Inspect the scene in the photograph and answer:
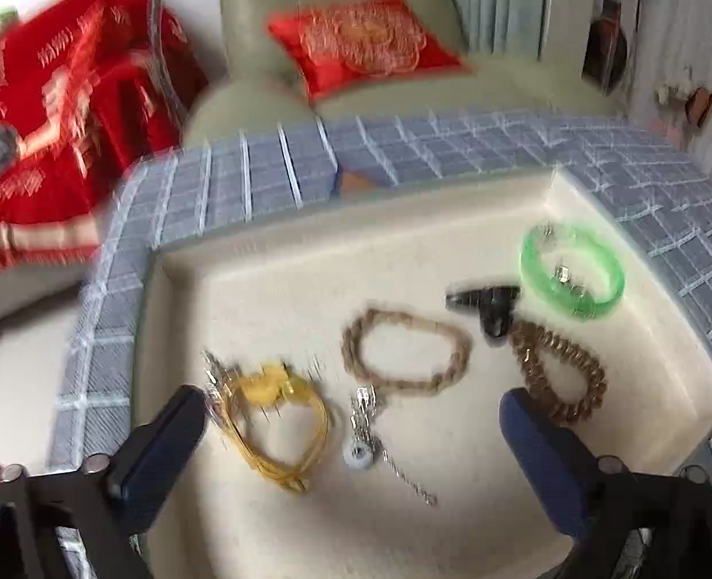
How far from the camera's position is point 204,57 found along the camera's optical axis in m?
1.10

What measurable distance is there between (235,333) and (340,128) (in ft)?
0.83

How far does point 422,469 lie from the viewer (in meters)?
0.13

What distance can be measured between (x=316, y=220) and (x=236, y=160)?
16.4cm

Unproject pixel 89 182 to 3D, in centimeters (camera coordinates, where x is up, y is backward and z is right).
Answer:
(22.0, -54.9, -54.8)

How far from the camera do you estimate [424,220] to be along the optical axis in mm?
229

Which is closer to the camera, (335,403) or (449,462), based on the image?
(449,462)

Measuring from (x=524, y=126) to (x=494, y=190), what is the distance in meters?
0.19

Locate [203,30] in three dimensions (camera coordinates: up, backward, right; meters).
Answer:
(1.017, -1.019, -0.600)

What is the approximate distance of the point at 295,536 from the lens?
118mm

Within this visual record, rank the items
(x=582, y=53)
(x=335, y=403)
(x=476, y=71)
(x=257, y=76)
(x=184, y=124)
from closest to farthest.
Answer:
1. (x=335, y=403)
2. (x=184, y=124)
3. (x=476, y=71)
4. (x=257, y=76)
5. (x=582, y=53)

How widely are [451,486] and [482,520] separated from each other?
0.02 m

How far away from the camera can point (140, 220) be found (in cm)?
25.7

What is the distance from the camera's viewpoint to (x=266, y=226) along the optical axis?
19.9 centimetres

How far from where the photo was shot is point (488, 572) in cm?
10.2

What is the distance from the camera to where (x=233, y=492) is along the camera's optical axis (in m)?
0.13

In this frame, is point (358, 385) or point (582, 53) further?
point (582, 53)

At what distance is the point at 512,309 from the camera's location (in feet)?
0.60

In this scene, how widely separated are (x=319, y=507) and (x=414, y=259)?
147 mm

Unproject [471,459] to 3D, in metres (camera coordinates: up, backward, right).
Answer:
(-0.074, -0.135, 0.050)

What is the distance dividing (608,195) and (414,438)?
0.933ft

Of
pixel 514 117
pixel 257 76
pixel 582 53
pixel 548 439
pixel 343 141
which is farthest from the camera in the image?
pixel 582 53

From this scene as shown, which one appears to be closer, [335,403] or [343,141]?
[335,403]
